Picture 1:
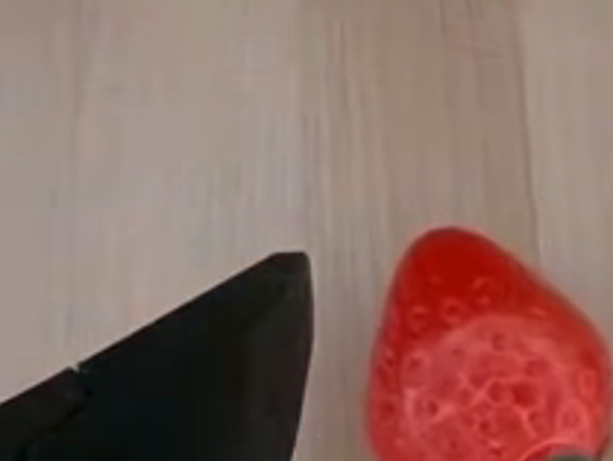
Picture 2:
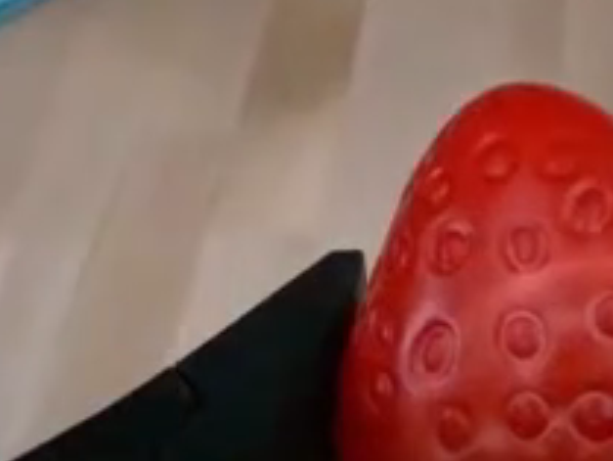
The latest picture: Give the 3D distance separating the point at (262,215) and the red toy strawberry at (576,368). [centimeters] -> about 33.0 centimeters
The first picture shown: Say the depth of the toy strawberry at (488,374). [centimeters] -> about 14.5 centimeters
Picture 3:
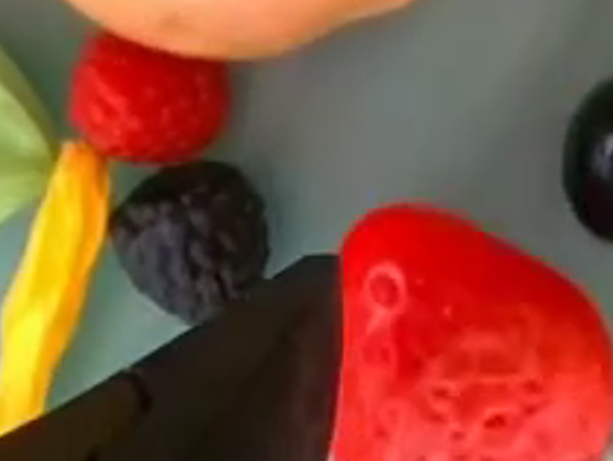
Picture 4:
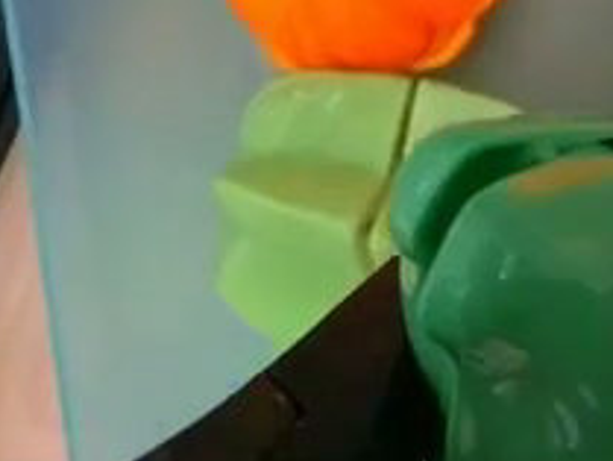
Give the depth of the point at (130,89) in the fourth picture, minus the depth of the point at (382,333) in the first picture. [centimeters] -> 4.6 centimeters
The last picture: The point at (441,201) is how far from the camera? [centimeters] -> about 8.6 centimeters
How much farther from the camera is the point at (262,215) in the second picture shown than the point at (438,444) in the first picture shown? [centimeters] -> 24.9 centimeters
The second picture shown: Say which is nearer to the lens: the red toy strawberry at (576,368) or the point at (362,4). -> the red toy strawberry at (576,368)
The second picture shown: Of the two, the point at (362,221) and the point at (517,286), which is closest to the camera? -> the point at (517,286)
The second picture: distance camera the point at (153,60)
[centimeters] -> about 46.2 centimeters
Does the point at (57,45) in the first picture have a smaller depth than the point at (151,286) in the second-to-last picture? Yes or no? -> no
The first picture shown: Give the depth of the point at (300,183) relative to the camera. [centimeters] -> about 19.8 centimeters
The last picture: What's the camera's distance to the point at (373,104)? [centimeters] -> about 14.9 centimeters
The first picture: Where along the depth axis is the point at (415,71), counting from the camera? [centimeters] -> about 19.9 centimeters
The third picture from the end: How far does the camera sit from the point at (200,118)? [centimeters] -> about 43.4 centimeters
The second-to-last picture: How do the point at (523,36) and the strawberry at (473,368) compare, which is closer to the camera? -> the strawberry at (473,368)
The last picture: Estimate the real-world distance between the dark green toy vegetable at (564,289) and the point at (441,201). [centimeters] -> about 1.7 centimeters
